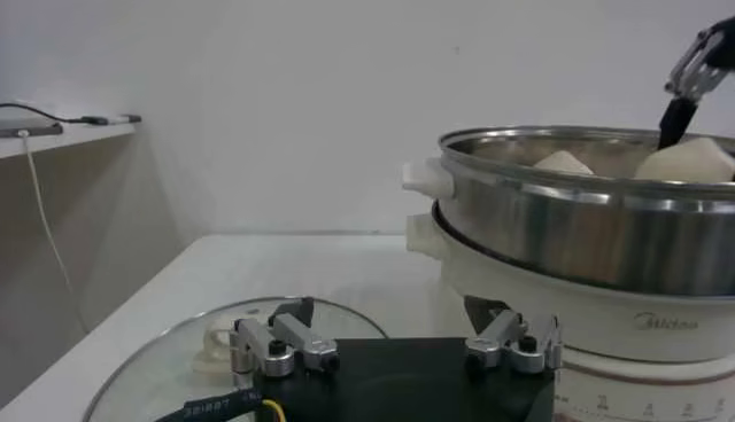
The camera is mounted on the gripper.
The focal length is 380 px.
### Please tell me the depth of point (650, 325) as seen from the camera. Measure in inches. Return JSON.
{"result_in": 9.8}

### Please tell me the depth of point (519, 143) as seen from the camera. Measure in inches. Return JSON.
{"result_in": 18.2}

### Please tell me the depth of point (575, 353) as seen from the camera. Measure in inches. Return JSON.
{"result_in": 10.9}

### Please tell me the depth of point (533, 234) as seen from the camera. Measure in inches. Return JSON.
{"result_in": 10.4}

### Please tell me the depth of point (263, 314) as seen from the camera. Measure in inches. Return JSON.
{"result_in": 18.3}

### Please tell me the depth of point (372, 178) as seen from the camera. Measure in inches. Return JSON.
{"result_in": 26.8}

